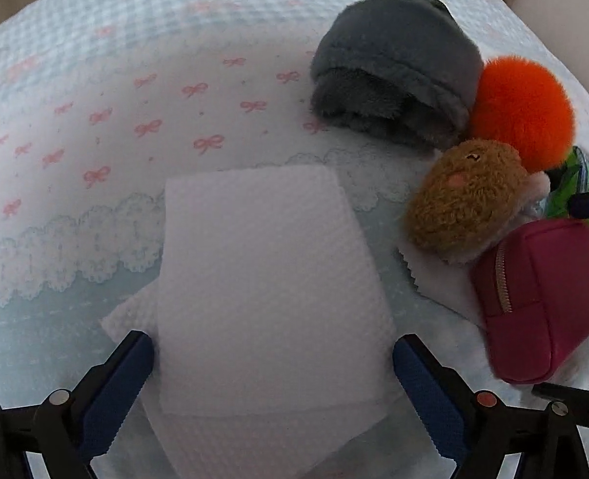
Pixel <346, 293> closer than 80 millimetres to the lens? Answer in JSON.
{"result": false}
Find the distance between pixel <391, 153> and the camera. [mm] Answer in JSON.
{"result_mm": 163}
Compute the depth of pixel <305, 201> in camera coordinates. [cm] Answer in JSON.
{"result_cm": 14}
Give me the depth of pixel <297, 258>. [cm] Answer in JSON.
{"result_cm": 13}
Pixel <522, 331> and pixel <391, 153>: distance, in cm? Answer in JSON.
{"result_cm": 12}
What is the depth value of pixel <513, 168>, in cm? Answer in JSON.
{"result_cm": 10}
